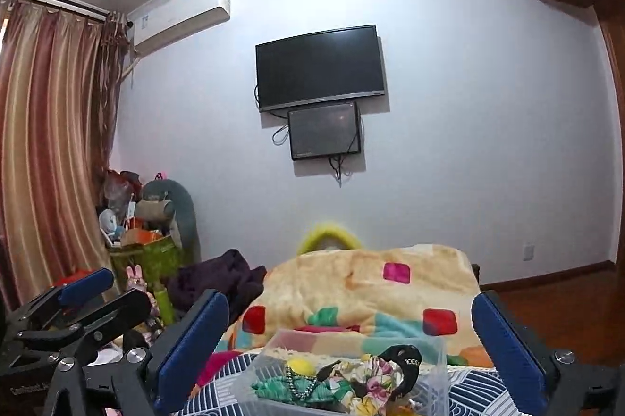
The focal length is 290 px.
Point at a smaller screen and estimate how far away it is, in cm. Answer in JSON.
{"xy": [325, 136], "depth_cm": 152.4}
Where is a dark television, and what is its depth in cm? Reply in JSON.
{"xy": [322, 68], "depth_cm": 145.6}
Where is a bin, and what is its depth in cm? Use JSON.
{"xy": [352, 391], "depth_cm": 28.6}
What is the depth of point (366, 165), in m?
1.609
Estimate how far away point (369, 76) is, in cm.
144.7
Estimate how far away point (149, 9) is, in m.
1.452
